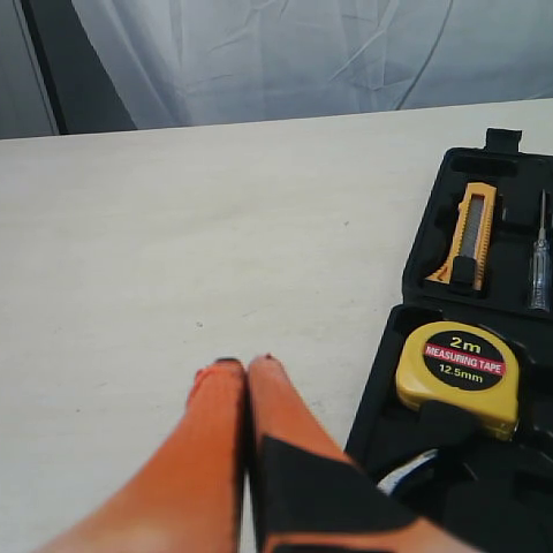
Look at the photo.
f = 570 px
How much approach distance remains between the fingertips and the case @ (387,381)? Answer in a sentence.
It's 17 cm.
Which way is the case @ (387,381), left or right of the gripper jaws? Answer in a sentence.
That's right.
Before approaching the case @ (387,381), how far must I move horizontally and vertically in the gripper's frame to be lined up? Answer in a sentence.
Shift 8 cm to the right and 11 cm down.
